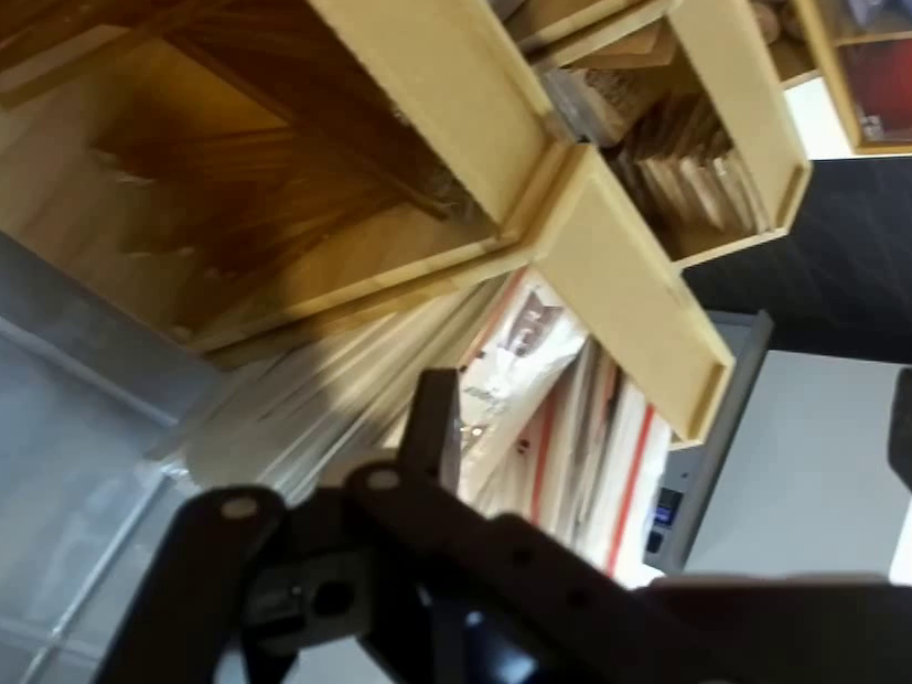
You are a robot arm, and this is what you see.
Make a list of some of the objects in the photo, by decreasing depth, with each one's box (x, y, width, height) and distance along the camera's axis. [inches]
gray machine: [644, 312, 129, 263], 105.4 in
brown packet: [639, 98, 58, 130], 17.2 in
brown packet: [543, 68, 125, 79], 17.1 in
brown packet: [713, 148, 59, 86], 16.5 in
white plastic packet: [576, 380, 96, 203], 13.7 in
white plastic packet: [459, 270, 128, 233], 12.7 in

